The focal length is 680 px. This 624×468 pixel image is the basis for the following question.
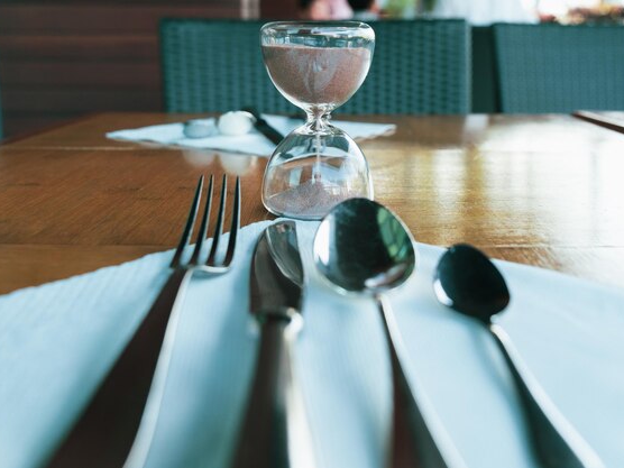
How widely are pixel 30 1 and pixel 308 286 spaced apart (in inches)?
106

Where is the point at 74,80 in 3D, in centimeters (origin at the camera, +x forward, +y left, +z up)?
(267, 93, 60)

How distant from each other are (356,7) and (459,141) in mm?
2975

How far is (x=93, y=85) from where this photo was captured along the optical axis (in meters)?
2.68

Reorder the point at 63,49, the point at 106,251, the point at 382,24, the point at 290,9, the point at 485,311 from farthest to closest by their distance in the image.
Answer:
the point at 290,9, the point at 63,49, the point at 382,24, the point at 106,251, the point at 485,311

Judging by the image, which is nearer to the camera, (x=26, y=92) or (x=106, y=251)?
(x=106, y=251)

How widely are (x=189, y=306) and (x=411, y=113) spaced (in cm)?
91

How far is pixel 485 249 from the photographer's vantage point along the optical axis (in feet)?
1.26

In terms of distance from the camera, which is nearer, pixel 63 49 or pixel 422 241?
pixel 422 241

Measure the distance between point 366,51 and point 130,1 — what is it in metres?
2.36

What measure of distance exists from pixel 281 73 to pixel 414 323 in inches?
9.9

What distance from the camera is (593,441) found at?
0.20m

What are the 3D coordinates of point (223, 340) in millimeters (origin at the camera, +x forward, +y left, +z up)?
(259, 34, -41)

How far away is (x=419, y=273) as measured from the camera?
33 cm

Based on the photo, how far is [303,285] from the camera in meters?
0.30

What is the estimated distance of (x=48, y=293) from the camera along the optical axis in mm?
301

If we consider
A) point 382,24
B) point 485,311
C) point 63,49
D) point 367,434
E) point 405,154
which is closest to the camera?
point 367,434

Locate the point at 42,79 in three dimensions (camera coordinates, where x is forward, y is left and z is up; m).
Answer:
(2.68, 1.06, 0.61)

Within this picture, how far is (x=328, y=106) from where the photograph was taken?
1.61ft

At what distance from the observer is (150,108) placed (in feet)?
8.88

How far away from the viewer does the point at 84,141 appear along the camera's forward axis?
0.78 meters

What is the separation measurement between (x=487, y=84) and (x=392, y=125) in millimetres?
1018

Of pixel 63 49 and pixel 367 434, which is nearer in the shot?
pixel 367 434
